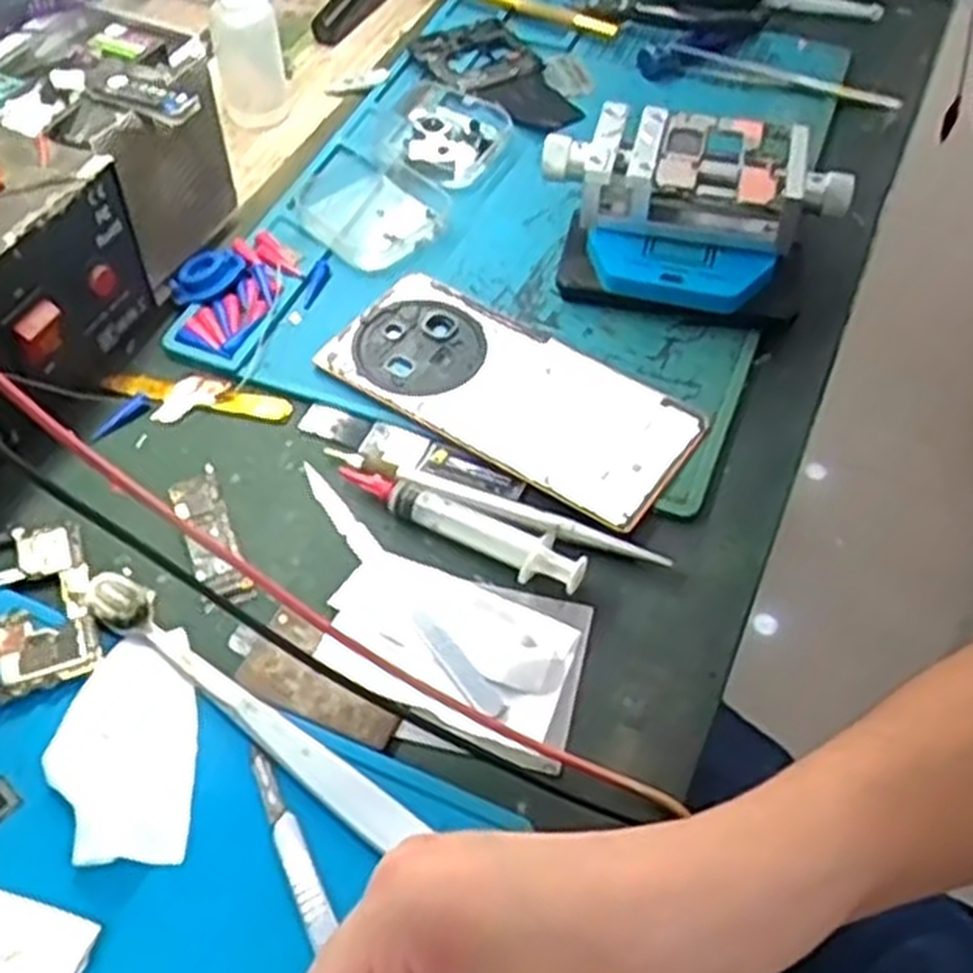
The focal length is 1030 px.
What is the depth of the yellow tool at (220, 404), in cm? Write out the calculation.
Opposite edges: (105, 380), (292, 413)
Physical size parallel to the image plane ≈ 8.2 cm
Apparent size = √((292 − 105)² + (413 − 380)²) = 190 px
Depth = focal length × physical size / apparent size = 1030 × 8.2 / 190 = 44.5 cm
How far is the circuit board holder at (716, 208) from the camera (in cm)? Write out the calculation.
Opposite edges: (541, 169), (849, 208)
Physical size parallel to the image plane ≈ 14.5 cm
Apparent size = √((849 − 541)² + (208 − 169)²) = 310 px
Depth = focal length × physical size / apparent size = 1030 × 14.5 / 310 = 48.2 cm
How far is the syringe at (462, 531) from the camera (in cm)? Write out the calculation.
Opposite edges: (341, 474), (582, 581)
Physical size parallel to the image plane ≈ 10.2 cm
Apparent size = √((582 − 341)² + (581 − 474)²) = 264 px
Depth = focal length × physical size / apparent size = 1030 × 10.2 / 264 = 39.8 cm
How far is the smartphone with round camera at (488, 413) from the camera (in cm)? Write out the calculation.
Opposite edges: (363, 311), (671, 481)
Physical size parallel to the image plane ≈ 15.2 cm
Apparent size = √((671 − 363)² + (481 − 311)²) = 352 px
Depth = focal length × physical size / apparent size = 1030 × 15.2 / 352 = 44.5 cm
